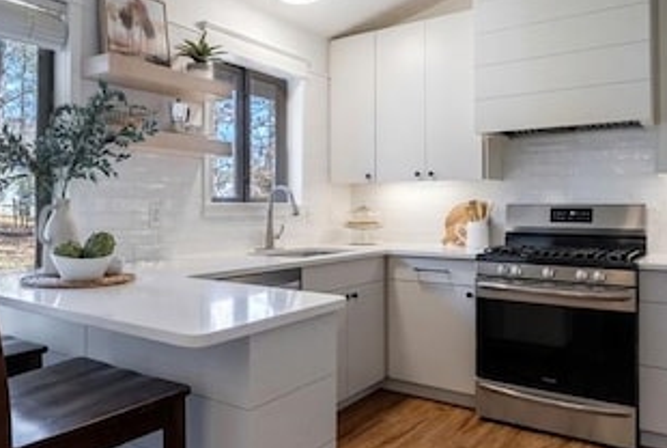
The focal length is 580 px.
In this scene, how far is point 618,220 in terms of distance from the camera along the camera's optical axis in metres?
3.46

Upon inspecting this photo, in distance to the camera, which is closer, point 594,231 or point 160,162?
point 160,162

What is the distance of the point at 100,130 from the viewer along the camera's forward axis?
6.43 ft

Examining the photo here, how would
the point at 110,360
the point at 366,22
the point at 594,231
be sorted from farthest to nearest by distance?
1. the point at 366,22
2. the point at 594,231
3. the point at 110,360

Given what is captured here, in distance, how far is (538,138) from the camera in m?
3.69

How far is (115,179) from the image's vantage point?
259 centimetres

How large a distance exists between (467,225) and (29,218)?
251cm

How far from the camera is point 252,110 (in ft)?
12.0

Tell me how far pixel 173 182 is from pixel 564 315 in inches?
81.5

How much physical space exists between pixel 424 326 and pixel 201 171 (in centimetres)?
157

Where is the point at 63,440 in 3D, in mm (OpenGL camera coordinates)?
(-561, -445, -1171)

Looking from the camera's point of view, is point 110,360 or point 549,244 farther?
point 549,244

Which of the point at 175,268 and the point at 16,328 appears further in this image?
the point at 175,268

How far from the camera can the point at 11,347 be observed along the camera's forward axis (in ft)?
5.92

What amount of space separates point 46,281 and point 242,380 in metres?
0.89

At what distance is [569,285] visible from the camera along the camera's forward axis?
3003 mm

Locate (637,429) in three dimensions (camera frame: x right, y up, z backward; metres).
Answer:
(1.42, -0.97, -2.96)

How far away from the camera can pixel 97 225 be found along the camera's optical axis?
2.53m

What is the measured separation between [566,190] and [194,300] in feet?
8.79

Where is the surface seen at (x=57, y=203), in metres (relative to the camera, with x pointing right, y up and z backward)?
(-0.99, 0.07, -1.99)

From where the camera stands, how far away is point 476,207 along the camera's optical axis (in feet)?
12.5

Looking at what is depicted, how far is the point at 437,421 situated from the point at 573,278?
1.02m

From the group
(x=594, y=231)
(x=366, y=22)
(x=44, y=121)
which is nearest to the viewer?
(x=44, y=121)
